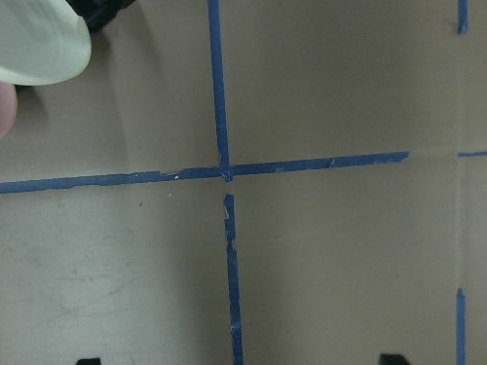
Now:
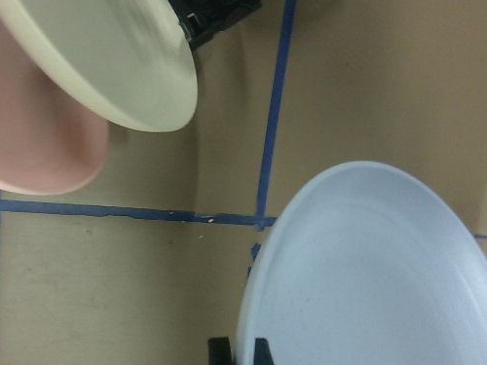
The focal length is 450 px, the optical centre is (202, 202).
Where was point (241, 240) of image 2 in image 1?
[211, 193]
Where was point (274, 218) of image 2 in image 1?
[240, 166]
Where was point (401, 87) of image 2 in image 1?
[341, 15]
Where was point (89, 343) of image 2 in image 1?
[79, 317]
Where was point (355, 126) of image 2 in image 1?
[302, 61]
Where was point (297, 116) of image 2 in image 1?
[242, 61]
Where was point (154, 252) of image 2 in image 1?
[127, 216]
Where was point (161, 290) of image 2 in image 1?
[141, 254]
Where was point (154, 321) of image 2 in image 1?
[139, 287]
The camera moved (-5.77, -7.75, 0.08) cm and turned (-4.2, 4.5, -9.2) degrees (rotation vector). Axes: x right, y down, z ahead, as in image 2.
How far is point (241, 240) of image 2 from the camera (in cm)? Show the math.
Same point in image 1: (211, 193)
Lens distortion: small
With the camera's turn undone = (211, 193) rotated by (4.2, -4.5, 9.2) degrees = (180, 159)
Shift in y = 159 - 240 = -81 px
Pixels from centre = 159 - 202 = -43 px
Depth = (focal length · move down - pixels from centre · move ahead) / shift = (450 · (-7.75) - (-43) · 0.08) / (-81) = (-3487.5 - (-3.44)) / (-81) = -3484.06 / (-81) = 43.0 cm
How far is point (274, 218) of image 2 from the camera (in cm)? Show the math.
Same point in image 1: (240, 166)
Lens distortion: small
With the camera's turn undone = (240, 166) rotated by (4.2, -4.5, 9.2) degrees = (213, 137)
Shift in y = 137 - 218 = -81 px
Pixels from centre = 137 - 202 = -65 px
Depth = (focal length · move down - pixels from centre · move ahead) / shift = (450 · (-7.75) - (-65) · 0.08) / (-81) = (-3487.5 - (-5.2)) / (-81) = -3482.3 / (-81) = 43.0 cm
